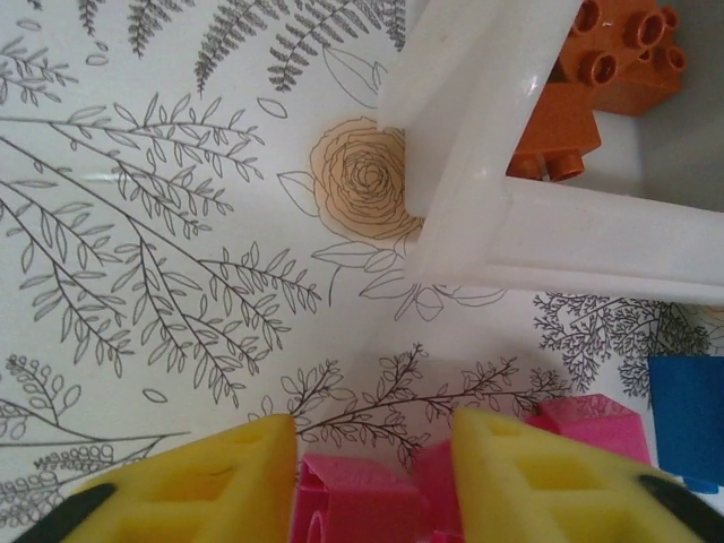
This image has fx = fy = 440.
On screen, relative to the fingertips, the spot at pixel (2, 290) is higher.
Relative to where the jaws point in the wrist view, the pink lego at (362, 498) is 0.2 inches down.
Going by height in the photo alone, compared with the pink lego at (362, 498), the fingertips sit higher.
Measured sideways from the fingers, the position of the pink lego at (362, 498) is 0.1 inches to the left.
